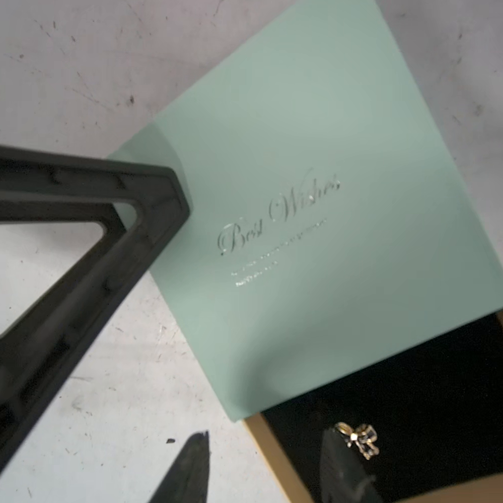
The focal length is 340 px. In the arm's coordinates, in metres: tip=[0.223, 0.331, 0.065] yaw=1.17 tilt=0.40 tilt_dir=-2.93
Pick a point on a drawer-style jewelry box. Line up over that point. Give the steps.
Drawer-style jewelry box: at (325, 175)
Going straight down, the gripper lands at: (299, 369)
Gap right in the picture ≈ 0.011 m
Gap up in the picture ≈ 0.072 m
Picture right, in the arm's axes = (cos(yaw), sin(yaw)) = (cos(1.17), sin(1.17)) = (0.390, 0.921)
Picture up, in the arm's axes = (-sin(yaw), cos(yaw)) = (-0.921, 0.390)
Move = gap right × picture right + gap up × picture up = 0.011 × (0.390, 0.921) + 0.072 × (-0.921, 0.390) = (-0.062, 0.038) m
Goal = tip + move = (0.223, 0.331) + (-0.062, 0.038) = (0.161, 0.369) m
Length of the move = √((-0.062)² + 0.038²) = 0.073 m
Lined up before the move (within 0.02 m)? 0.073 ≥ 0.02, so no
